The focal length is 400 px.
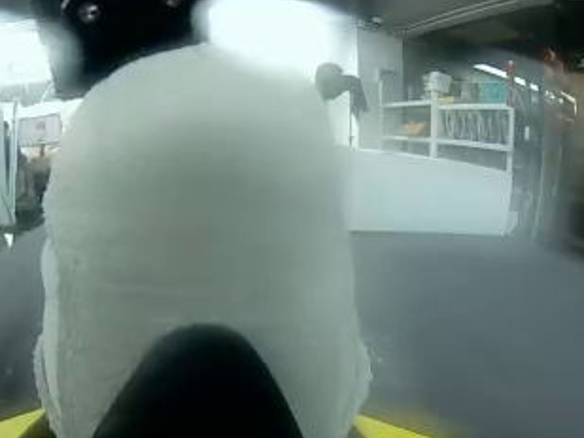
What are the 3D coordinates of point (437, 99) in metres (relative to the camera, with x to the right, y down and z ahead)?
(1.639, -1.330, 4.064)

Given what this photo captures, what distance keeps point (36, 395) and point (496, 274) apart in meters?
0.386

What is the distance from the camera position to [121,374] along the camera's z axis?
70 millimetres

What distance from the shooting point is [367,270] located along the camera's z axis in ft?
1.109

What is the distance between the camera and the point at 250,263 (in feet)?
0.257

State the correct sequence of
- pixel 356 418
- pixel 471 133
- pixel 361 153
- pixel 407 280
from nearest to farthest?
pixel 356 418 < pixel 407 280 < pixel 361 153 < pixel 471 133

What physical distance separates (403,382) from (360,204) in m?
0.331

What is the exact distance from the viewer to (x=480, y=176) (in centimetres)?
54.1

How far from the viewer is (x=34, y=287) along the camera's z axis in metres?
0.242

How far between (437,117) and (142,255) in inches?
177.76

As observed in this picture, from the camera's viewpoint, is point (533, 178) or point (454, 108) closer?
point (533, 178)

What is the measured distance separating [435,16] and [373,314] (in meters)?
5.099

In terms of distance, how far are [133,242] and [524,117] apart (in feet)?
12.081

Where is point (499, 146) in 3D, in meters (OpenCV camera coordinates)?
(1.888, -0.694, 3.202)

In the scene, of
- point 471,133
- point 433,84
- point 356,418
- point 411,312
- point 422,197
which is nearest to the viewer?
point 356,418

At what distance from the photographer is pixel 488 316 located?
257 mm

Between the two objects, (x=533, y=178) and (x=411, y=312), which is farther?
(x=533, y=178)

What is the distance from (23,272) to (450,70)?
5.335m

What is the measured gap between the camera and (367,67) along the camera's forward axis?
200.41 inches

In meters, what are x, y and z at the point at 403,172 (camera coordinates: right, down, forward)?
(0.144, -0.061, 0.496)

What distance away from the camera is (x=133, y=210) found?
0.072 m

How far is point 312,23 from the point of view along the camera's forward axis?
15.649 feet

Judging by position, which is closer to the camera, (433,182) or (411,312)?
(411,312)
